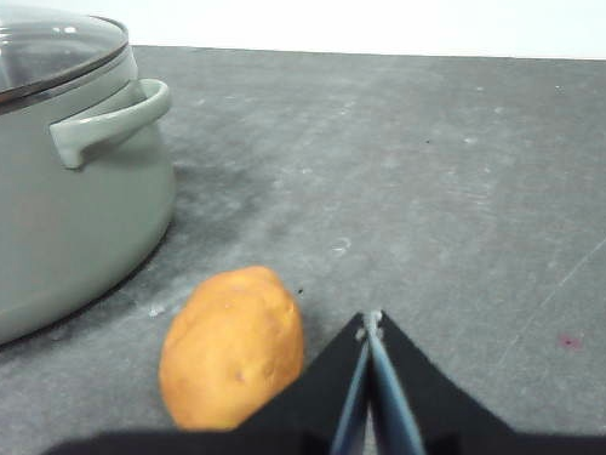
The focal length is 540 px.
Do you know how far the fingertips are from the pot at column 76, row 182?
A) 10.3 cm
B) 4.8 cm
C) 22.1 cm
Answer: C)
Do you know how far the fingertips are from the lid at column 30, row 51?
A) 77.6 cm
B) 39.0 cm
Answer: B)
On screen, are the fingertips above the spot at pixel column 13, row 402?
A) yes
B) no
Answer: A)
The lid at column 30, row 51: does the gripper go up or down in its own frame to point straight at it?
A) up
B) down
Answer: A)
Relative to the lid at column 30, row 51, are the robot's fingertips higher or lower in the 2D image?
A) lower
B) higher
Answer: A)
